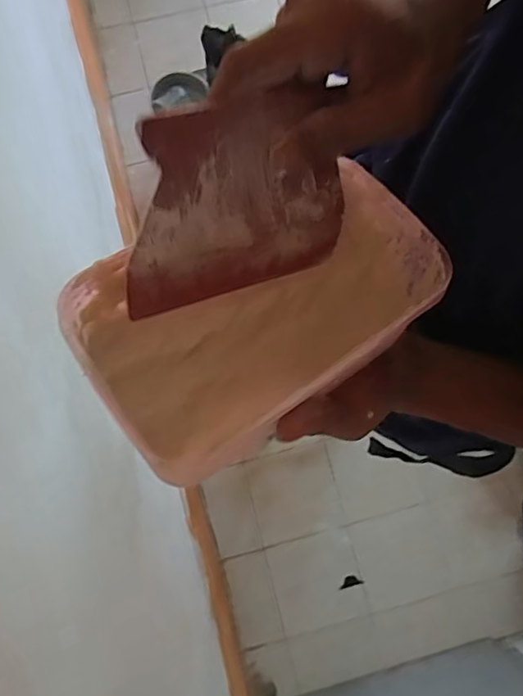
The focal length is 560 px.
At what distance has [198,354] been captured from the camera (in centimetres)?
31.2

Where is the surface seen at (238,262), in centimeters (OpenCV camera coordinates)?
(-1.2, -4.5, 28.8)

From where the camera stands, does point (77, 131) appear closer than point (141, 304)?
No

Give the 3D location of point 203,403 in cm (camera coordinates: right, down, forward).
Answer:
(-3.2, 3.0, 30.9)

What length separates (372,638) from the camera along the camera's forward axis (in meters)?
1.848

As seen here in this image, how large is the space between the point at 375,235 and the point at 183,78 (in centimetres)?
151.7

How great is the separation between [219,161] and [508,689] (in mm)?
1814

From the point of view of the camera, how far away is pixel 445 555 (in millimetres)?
1940

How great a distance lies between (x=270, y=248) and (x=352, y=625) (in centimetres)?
184.5

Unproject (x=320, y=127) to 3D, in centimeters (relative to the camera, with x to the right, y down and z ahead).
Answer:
(2.5, -9.4, 23.2)

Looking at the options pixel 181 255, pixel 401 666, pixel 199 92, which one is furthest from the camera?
pixel 401 666

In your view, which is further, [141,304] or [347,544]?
[347,544]

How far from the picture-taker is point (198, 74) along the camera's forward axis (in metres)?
1.629

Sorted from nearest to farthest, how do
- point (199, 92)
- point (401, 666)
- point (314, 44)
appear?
point (314, 44)
point (199, 92)
point (401, 666)

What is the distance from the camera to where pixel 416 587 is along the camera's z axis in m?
1.905

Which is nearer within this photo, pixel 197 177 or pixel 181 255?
pixel 197 177

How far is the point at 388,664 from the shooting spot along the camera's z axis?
5.985 ft

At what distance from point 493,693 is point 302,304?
1.687 m

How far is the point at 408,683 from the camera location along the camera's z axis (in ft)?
5.624

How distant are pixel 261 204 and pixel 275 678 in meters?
1.902

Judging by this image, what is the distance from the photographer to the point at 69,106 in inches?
63.30

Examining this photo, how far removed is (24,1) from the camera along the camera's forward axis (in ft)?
4.312

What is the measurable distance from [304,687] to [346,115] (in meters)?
1.959
